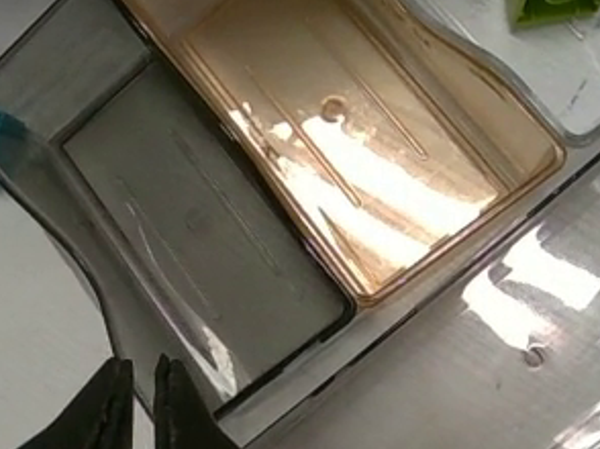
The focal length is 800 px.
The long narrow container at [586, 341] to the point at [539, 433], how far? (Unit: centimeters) roughly 4 cm
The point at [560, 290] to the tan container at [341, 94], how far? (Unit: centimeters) roughly 12 cm
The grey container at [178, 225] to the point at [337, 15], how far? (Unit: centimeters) roughly 11 cm
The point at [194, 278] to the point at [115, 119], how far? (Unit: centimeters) roughly 8 cm
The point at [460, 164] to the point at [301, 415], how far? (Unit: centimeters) roughly 12 cm
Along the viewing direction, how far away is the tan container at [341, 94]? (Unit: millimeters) roughly 342 mm
